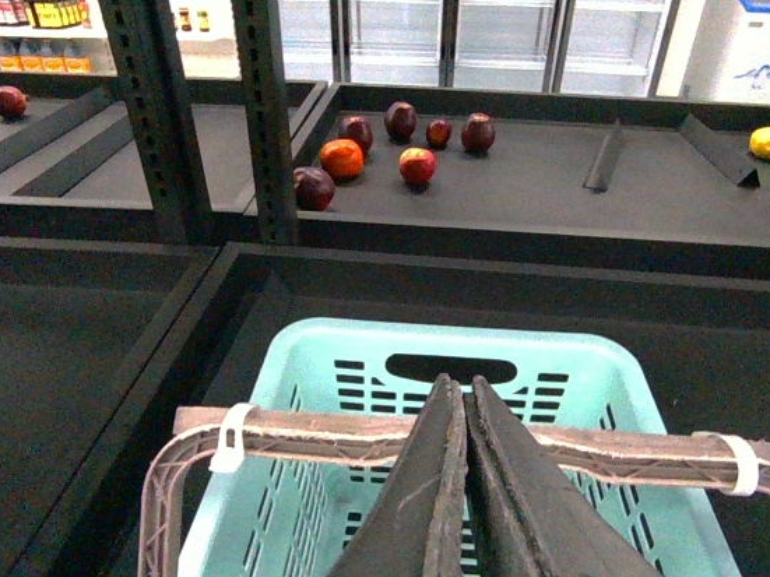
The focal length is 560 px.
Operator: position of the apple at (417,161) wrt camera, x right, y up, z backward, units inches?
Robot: 0.6, 8.9, -44.4
